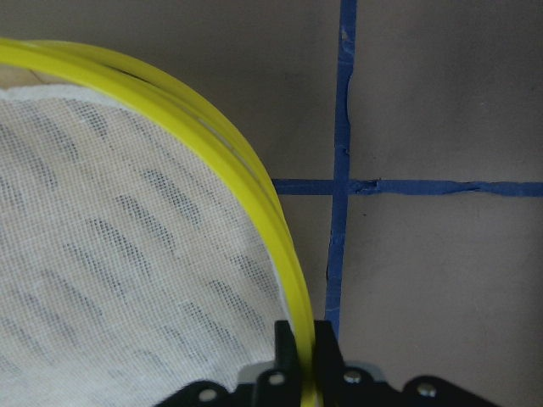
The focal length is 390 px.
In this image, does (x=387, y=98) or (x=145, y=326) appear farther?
(x=387, y=98)

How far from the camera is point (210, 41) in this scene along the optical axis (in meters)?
0.233

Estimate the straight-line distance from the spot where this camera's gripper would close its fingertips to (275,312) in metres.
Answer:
0.017

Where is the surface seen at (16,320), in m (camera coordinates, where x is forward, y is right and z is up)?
(0.167, -0.109, -0.050)

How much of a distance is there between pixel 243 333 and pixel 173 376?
0.126 ft

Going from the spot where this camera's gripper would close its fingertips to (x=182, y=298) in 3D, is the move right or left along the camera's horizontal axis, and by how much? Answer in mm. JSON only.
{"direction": "left", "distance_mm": 51}

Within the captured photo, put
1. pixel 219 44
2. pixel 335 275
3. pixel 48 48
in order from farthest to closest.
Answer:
pixel 335 275 → pixel 219 44 → pixel 48 48

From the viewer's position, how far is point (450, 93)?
0.249m

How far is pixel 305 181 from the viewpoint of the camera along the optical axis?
252mm

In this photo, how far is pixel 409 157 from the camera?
0.254 metres

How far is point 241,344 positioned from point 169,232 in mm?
57

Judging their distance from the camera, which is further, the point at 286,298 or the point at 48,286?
the point at 48,286

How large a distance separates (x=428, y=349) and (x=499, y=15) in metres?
0.226

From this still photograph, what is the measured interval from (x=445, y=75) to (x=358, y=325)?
174 mm

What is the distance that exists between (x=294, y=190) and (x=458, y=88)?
122 millimetres

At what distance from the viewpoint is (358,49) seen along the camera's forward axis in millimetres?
240

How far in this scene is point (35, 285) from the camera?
16.6cm

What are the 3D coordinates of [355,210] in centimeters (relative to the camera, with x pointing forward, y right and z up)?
(25.8, 5.4, -0.5)

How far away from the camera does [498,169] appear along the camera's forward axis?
26.0cm

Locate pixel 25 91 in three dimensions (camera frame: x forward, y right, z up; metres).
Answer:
(0.148, -0.093, 0.042)

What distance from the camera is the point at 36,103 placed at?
0.493ft

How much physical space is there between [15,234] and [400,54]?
226 millimetres

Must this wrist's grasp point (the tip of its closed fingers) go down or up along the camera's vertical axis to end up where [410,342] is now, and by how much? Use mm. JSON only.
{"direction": "down", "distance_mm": 41}

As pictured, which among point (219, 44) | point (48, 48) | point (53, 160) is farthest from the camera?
point (219, 44)

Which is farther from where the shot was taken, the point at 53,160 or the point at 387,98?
the point at 387,98

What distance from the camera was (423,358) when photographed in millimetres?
282

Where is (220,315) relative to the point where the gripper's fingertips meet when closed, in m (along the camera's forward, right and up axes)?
(0.010, -0.035, 0.009)
